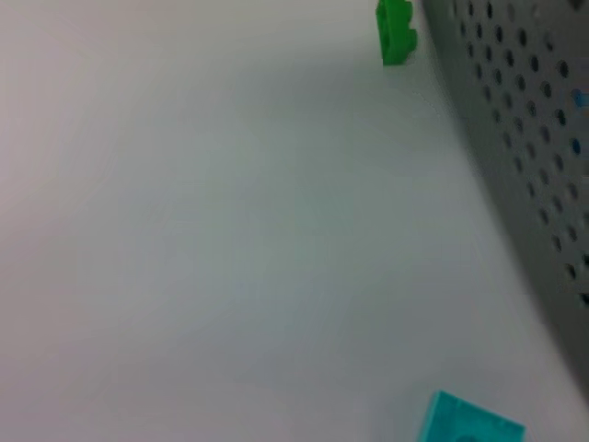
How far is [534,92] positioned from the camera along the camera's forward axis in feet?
0.585

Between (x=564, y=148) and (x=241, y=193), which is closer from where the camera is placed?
(x=564, y=148)

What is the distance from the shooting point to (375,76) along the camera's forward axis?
25.5 centimetres

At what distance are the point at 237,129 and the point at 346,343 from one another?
0.336 feet

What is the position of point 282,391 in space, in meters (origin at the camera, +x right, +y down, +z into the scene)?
(-0.007, 0.061, 0.204)

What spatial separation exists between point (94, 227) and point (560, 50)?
17.6 centimetres

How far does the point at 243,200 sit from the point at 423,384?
101 millimetres

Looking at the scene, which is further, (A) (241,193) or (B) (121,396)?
(A) (241,193)

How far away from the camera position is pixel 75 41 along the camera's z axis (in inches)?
10.10

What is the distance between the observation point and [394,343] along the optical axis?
0.211 meters

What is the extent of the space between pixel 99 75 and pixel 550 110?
186mm

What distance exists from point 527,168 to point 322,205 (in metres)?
0.080

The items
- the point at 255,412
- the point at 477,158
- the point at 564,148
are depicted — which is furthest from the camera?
the point at 477,158

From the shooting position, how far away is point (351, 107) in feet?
0.817

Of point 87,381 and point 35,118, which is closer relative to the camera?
point 87,381

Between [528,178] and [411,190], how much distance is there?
0.053 meters

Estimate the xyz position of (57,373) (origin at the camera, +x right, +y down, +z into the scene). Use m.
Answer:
(-0.087, 0.054, 0.203)

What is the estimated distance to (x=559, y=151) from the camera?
173 mm

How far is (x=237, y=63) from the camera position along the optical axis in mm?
255

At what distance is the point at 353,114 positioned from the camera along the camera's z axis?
0.248 m

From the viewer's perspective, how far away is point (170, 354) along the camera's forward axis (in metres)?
0.207

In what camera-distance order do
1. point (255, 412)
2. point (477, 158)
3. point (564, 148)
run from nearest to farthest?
point (564, 148), point (255, 412), point (477, 158)

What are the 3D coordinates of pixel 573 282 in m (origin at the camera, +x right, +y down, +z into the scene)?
(0.089, 0.019, 0.184)
